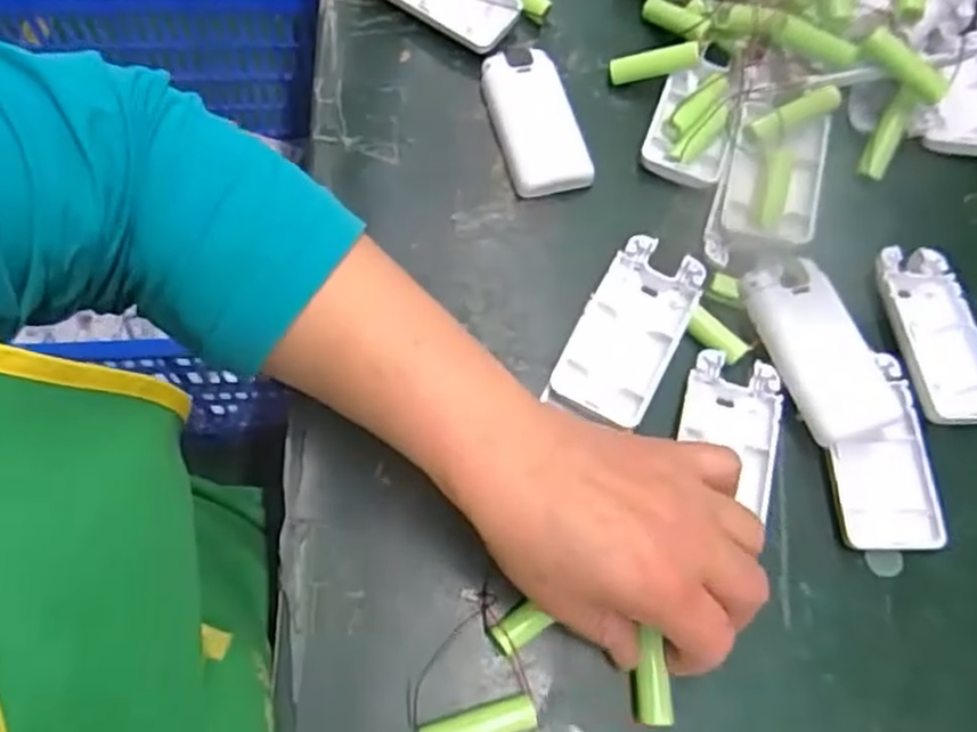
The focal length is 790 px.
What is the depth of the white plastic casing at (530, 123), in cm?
44.0
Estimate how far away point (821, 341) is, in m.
0.373
